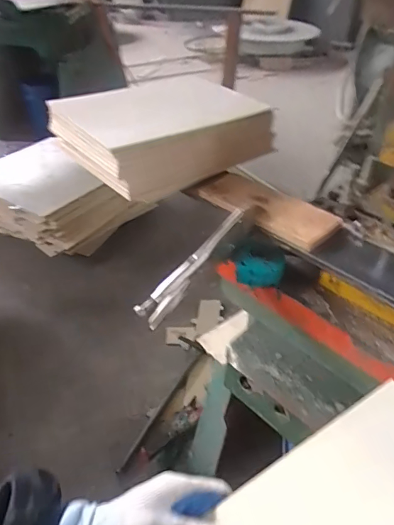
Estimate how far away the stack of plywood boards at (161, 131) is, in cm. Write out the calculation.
Edge pixels: (65, 148), (271, 108)
Actual size ≈ 38.5 cm
Apparent size = sqrt((271 - 65)^2 + (148 - 108)^2) = 210 px
Focal length ≈ 430 px
Distance from the camera = focal length * actual size / apparent size = 430 * 38.5 / 210 = 78.8 cm
